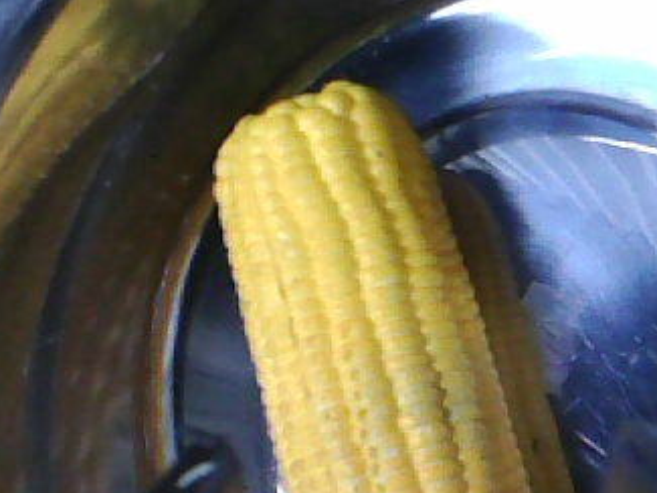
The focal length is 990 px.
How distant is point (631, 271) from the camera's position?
222 millimetres

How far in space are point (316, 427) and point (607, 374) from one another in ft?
0.239

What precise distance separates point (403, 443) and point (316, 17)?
108 mm

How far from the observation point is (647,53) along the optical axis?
217mm

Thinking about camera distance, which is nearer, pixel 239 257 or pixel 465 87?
pixel 239 257

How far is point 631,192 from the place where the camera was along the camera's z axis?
0.225 metres

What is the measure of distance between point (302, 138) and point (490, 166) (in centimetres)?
5.8

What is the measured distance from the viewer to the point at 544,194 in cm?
23.4

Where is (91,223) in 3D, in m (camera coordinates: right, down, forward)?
(-0.054, -0.005, 0.233)

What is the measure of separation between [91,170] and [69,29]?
1.30 inches

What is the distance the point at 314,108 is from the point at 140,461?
95 mm

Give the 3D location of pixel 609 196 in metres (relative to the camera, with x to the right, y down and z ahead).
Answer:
(0.066, -0.012, 0.227)

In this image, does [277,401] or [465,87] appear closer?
[277,401]

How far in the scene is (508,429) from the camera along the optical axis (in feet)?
0.625

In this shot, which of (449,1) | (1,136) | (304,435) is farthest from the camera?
(449,1)

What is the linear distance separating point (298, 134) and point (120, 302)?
0.221 ft

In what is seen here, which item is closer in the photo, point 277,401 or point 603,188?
point 277,401

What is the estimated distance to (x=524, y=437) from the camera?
0.685ft

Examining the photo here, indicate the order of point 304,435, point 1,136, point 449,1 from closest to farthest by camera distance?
point 304,435, point 1,136, point 449,1

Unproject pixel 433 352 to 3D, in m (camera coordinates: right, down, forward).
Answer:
(0.020, 0.020, 0.187)

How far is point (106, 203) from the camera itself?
9.22 inches

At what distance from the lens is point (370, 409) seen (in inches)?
7.21

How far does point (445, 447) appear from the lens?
180mm
